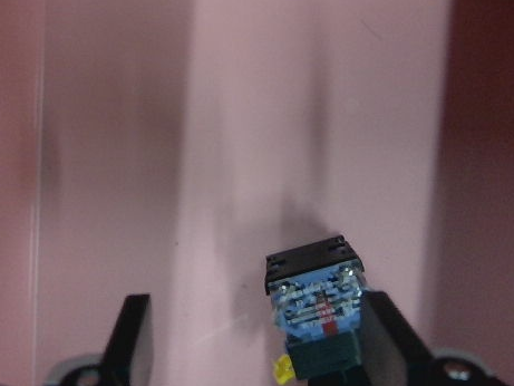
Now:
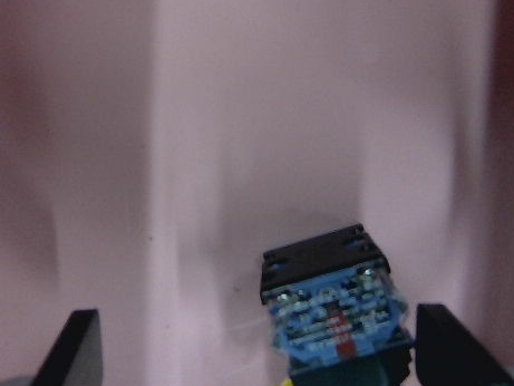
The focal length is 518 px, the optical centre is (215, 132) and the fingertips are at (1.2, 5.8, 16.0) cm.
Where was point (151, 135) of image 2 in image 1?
[180, 161]
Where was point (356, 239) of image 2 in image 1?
[338, 246]
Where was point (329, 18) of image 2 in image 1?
[320, 78]
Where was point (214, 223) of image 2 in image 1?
[228, 232]
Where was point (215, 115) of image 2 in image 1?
[231, 148]
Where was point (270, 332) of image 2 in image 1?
[273, 314]
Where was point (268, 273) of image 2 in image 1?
[271, 271]
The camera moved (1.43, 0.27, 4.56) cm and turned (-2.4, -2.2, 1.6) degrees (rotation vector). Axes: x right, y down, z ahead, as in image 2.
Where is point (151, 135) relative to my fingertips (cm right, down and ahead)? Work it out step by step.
In image 1: (180, 161)
Lens distortion: small
With the camera's turn undone = (180, 161) rotated by (2.4, 2.2, -1.6) degrees = (200, 140)
Parallax in x = 200 - 151 = 49 px
Pixels from centre = 200 - 215 = -15 px
Depth = (focal length × move right - pixels from centre × move ahead) / parallax = (518 × 1.43 - (-15) × 4.56) / 49 = (740.74 - (-68.4)) / 49 = 809.14 / 49 = 16.5 cm
Right of the camera = (x - centre x) × depth / focal length = (151 - 215) × 16.5 / 518 = -2.0 cm
Down from the camera = (y - centre y) × depth / focal length = (135 - 132) × 16.5 / 518 = 0.1 cm
Offset = (right, down, depth) - fingertips = (-2.0, 0.1, 16.5) - (1.2, 5.8, 16.0) = (-3.2, -5.7, 0.5) cm
Would closing now pinch that exact spot? no
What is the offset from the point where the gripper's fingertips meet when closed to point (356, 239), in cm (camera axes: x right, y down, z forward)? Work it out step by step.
In image 1: (338, 246)
Lens distortion: small
With the camera's turn undone = (338, 246) rotated by (2.4, 2.2, -1.6) degrees = (361, 221)
Parallax in y = 221 - 239 = -18 px
Pixels from centre = 221 - 132 = 89 px
Depth = (focal length × move down - pixels from centre × move ahead) / parallax = (518 × 0.27 - 89 × 4.56) / (-18) = (139.86 - 405.84) / (-18) = -265.98 / (-18) = 14.8 cm
Right of the camera = (x - centre x) × depth / focal length = (356 - 215) × 14.8 / 518 = 4.0 cm
Down from the camera = (y - centre y) × depth / focal length = (239 - 132) × 14.8 / 518 = 3.1 cm
Offset = (right, down, depth) - fingertips = (4.0, 3.1, 14.8) - (1.2, 5.8, 16.0) = (2.8, -2.7, -1.2) cm
Would closing now pinch that exact spot? no
